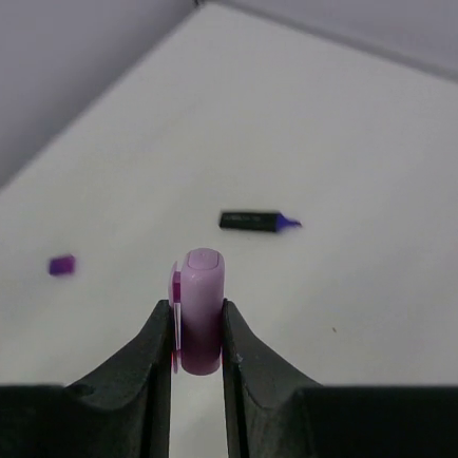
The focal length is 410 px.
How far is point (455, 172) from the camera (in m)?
0.464
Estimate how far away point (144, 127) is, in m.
0.641
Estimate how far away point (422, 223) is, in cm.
44.8
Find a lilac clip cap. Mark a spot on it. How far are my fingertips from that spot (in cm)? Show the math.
Where the fingertips would meet: at (197, 312), depth ≈ 14.9 cm
Lilac clip cap: at (196, 287), depth ≈ 13.3 cm
Ahead = object depth − fingertip depth = 13.3 − 14.9 = -1.6 cm
Right of the fingertips ≈ 0.0 cm
Down from the fingertips ≈ -1.0 cm
Straight-line distance = √(ahead² + right² + down²) = √((-1.6)² + 0.0² + (-1.0)²) = 1.9 cm
